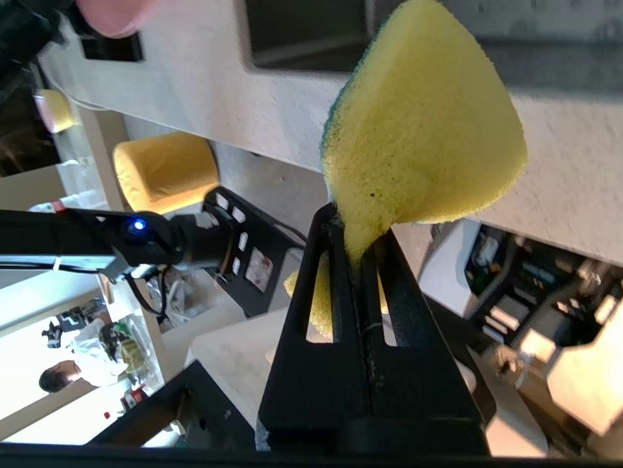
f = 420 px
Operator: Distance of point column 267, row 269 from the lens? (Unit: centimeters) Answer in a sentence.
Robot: The distance from the camera to point column 267, row 269 is 62.3 centimeters.
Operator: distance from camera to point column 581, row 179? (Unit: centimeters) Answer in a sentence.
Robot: From where the picture was taken, point column 581, row 179 is about 26.9 centimeters away.
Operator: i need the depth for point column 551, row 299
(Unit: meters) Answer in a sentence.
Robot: From the lens, point column 551, row 299 is about 0.926 meters away.
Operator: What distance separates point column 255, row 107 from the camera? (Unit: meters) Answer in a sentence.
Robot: From where the picture was taken, point column 255, row 107 is about 0.510 meters away.
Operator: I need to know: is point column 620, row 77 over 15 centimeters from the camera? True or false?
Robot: True
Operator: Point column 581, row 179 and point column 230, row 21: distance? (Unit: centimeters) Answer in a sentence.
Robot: Between point column 581, row 179 and point column 230, row 21, the distance is 39.9 centimeters.
